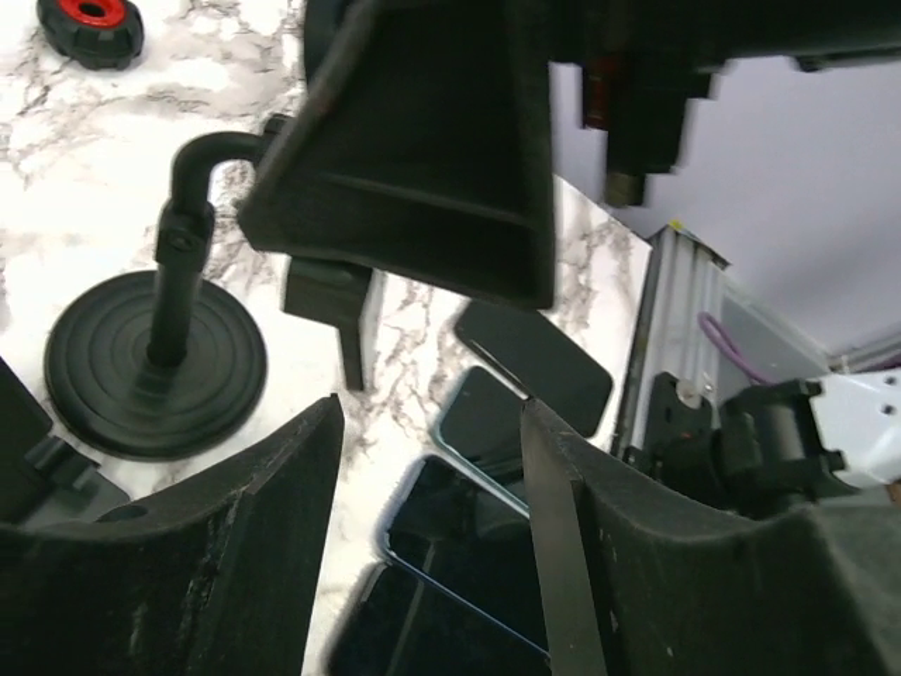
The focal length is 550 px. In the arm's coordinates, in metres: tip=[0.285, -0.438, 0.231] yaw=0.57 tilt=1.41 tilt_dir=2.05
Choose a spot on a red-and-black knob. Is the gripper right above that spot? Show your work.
Red-and-black knob: at (99, 34)
Where the gripper would land: (277, 538)
Gap right in the image ~ -0.164 m
Gap up in the image ~ 0.288 m
Image right, in the arm's axes = (cos(yaw), sin(yaw)) = (cos(0.57), sin(0.57)) = (0.842, 0.540)
Image up, in the arm's axes = (-sin(yaw), cos(yaw)) = (-0.540, 0.842)
Move = gap right * image right + gap up * image up = -0.164 * (0.842, 0.540) + 0.288 * (-0.540, 0.842) = (-0.294, 0.154) m
New position = tip + move = (0.285, -0.438) + (-0.294, 0.154) = (-0.009, -0.284) m
Distance to move = sqrt((-0.294)**2 + 0.154**2) = 0.332 m
Lined up (within 0.02 m)? 0.332 >= 0.02, so no
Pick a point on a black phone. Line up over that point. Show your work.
Black phone: at (455, 535)
Where the gripper would land: (277, 538)
Gap right in the image ~ 0.111 m
Gap up in the image ~ 0.010 m
Image right, in the arm's axes = (cos(yaw), sin(yaw)) = (cos(0.57), sin(0.57)) = (0.842, 0.540)
Image up, in the arm's axes = (-sin(yaw), cos(yaw)) = (-0.540, 0.842)
Move = gap right * image right + gap up * image up = 0.111 * (0.842, 0.540) + 0.010 * (-0.540, 0.842) = (0.088, 0.068) m
New position = tip + move = (0.285, -0.438) + (0.088, 0.068) = (0.373, -0.370) m
Distance to move = sqrt(0.088**2 + 0.068**2) = 0.111 m
Lined up before the move (within 0.02 m)? 0.111 >= 0.02, so no
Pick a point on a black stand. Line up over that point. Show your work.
Black stand: at (155, 359)
Where the gripper would land: (277, 538)
Gap right in the image ~ -0.082 m
Gap up in the image ~ 0.082 m
Image right, in the arm's axes = (cos(yaw), sin(yaw)) = (cos(0.57), sin(0.57)) = (0.842, 0.540)
Image up, in the arm's axes = (-sin(yaw), cos(yaw)) = (-0.540, 0.842)
Move = gap right * image right + gap up * image up = -0.082 * (0.842, 0.540) + 0.082 * (-0.540, 0.842) = (-0.113, 0.025) m
New position = tip + move = (0.285, -0.438) + (-0.113, 0.025) = (0.172, -0.413) m
Distance to move = sqrt((-0.113)**2 + 0.025**2) = 0.116 m
Lined up before the move (within 0.02 m)? 0.116 >= 0.02, so no
